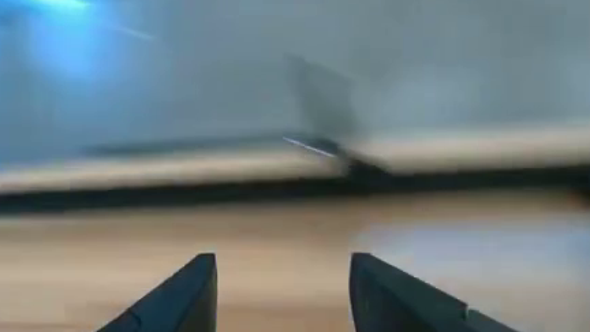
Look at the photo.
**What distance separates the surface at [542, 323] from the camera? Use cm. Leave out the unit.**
23.9

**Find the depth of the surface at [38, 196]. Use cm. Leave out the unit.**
33.5

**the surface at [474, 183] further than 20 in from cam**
no

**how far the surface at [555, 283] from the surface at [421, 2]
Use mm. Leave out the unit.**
220

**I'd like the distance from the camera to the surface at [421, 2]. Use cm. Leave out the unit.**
35.5

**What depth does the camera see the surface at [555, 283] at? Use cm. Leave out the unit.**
24.6

